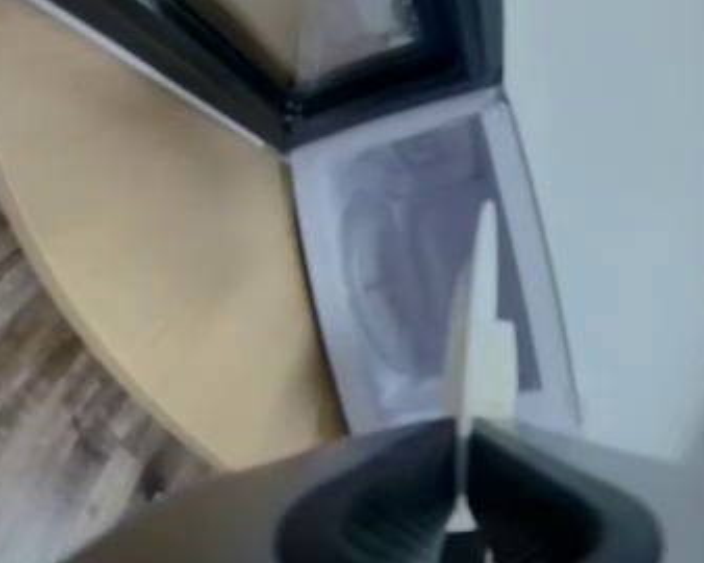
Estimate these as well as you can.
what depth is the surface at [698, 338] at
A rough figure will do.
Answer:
~1.06 m
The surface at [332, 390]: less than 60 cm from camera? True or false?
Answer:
true
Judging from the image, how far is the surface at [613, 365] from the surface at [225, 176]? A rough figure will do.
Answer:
~1.88 m
